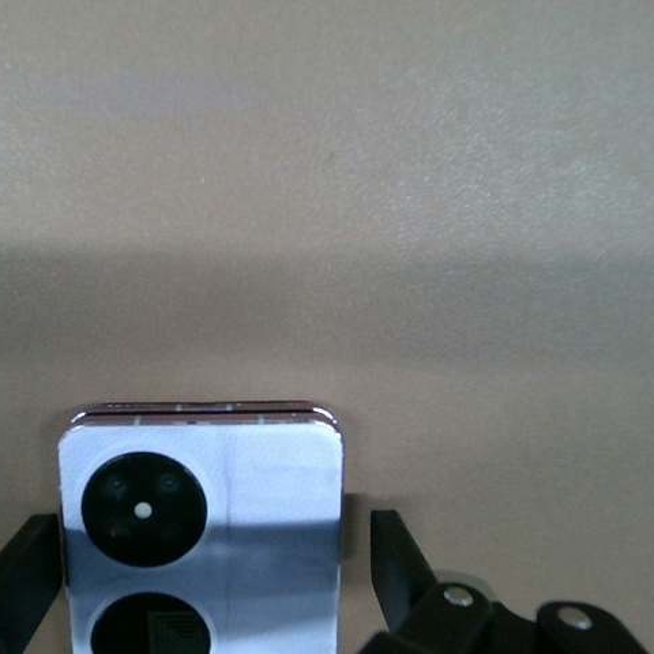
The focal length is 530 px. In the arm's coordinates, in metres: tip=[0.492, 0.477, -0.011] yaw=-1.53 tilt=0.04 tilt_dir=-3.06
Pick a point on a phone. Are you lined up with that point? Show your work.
Phone: pixel (199, 525)
Spot straight below the gripper: (216, 521)
Offset right in the image ≈ -0.002 m
Offset up in the image ≈ 0.016 m
Image right, in the arm's axes = (cos(yaw), sin(yaw)) = (cos(-1.53), sin(-1.53)) = (0.041, -0.999)
Image up, in the arm's axes = (-sin(yaw), cos(yaw)) = (0.999, 0.041)
Move = offset right × image right + offset up × image up = -0.002 × (0.041, -0.999) + 0.016 × (0.999, 0.041) = (0.016, 0.003) m
Target = tip + move = (0.492, 0.477) + (0.016, 0.003) = (0.508, 0.480) m
Length of the move = √(0.016² + 0.003²) = 0.016 m
Lined up (within 0.02 m)? 0.016 < 0.02, so yes
